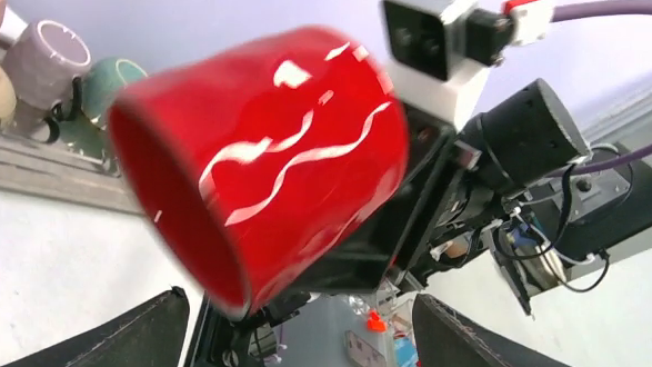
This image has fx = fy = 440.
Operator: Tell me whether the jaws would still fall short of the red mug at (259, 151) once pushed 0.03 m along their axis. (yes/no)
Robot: no
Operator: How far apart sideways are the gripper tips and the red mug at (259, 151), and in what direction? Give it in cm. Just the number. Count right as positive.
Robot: -1.0
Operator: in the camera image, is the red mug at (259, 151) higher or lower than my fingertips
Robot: higher
